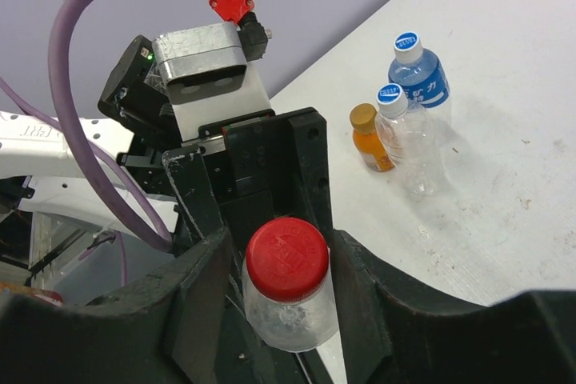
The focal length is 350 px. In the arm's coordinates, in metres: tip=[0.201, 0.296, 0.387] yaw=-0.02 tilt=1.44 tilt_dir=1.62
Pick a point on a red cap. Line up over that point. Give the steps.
Red cap: at (287, 252)
Spot straight below the gripper: (424, 344)
Gap right in the image ~ 0.012 m (as if seen from straight overhead; perspective puts the point's pixel left of the landing spot)
Gap up in the image ~ -0.017 m (as if seen from straight overhead; perspective puts the point's pixel above the landing spot)
Image right, in the arm's axes = (cos(yaw), sin(yaw)) = (cos(-0.02), sin(-0.02)) = (1.000, -0.020)
Image up, in the arm's axes = (-sin(yaw), cos(yaw)) = (0.020, 1.000)
Move = gap right * image right + gap up * image up = 0.012 * (1.000, -0.020) + (-0.017) * (0.020, 1.000) = (0.012, -0.017) m
New position = tip + move = (0.201, 0.296) + (0.012, -0.017) = (0.213, 0.279) m
Length of the move = sqrt(0.012**2 + (-0.017)**2) = 0.021 m
Lined up before the move (within 0.02 m)? 0.021 >= 0.02, so no
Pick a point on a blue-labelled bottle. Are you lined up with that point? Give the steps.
Blue-labelled bottle: at (417, 72)
Spot straight below the gripper: (424, 344)
Gap right in the image ~ 0.076 m (as if seen from straight overhead; perspective puts the point's pixel left of the landing spot)
Gap up in the image ~ 0.285 m
Image right, in the arm's axes = (cos(yaw), sin(yaw)) = (cos(-0.02), sin(-0.02)) = (1.000, -0.020)
Image up, in the arm's axes = (-sin(yaw), cos(yaw)) = (0.020, 1.000)
Move = gap right * image right + gap up * image up = 0.076 * (1.000, -0.020) + 0.285 * (0.020, 1.000) = (0.082, 0.283) m
New position = tip + move = (0.201, 0.296) + (0.082, 0.283) = (0.283, 0.579) m
Length of the move = sqrt(0.082**2 + 0.283**2) = 0.295 m
Lined up (within 0.02 m)? 0.295 >= 0.02, so no
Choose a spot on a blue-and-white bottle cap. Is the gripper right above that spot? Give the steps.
Blue-and-white bottle cap: at (407, 42)
Spot straight below the gripper: (424, 344)
Gap right in the image ~ 0.074 m (as if seen from straight overhead; perspective puts the point's pixel left of the landing spot)
Gap up in the image ~ 0.297 m
Image right, in the arm's axes = (cos(yaw), sin(yaw)) = (cos(-0.02), sin(-0.02)) = (1.000, -0.020)
Image up, in the arm's axes = (-sin(yaw), cos(yaw)) = (0.020, 1.000)
Move = gap right * image right + gap up * image up = 0.074 * (1.000, -0.020) + 0.297 * (0.020, 1.000) = (0.080, 0.296) m
New position = tip + move = (0.201, 0.296) + (0.080, 0.296) = (0.281, 0.592) m
Length of the move = sqrt(0.080**2 + 0.296**2) = 0.307 m
Lined up (within 0.02 m)? 0.307 >= 0.02, so no
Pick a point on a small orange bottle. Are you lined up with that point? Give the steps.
Small orange bottle: at (362, 115)
Spot straight below the gripper: (424, 344)
Gap right in the image ~ -0.009 m
Gap up in the image ~ 0.295 m
Image right, in the arm's axes = (cos(yaw), sin(yaw)) = (cos(-0.02), sin(-0.02)) = (1.000, -0.020)
Image up, in the arm's axes = (-sin(yaw), cos(yaw)) = (0.020, 1.000)
Move = gap right * image right + gap up * image up = -0.009 * (1.000, -0.020) + 0.295 * (0.020, 1.000) = (-0.003, 0.295) m
New position = tip + move = (0.201, 0.296) + (-0.003, 0.295) = (0.198, 0.591) m
Length of the move = sqrt((-0.003)**2 + 0.295**2) = 0.295 m
Lined up (within 0.02 m)? 0.295 >= 0.02, so no
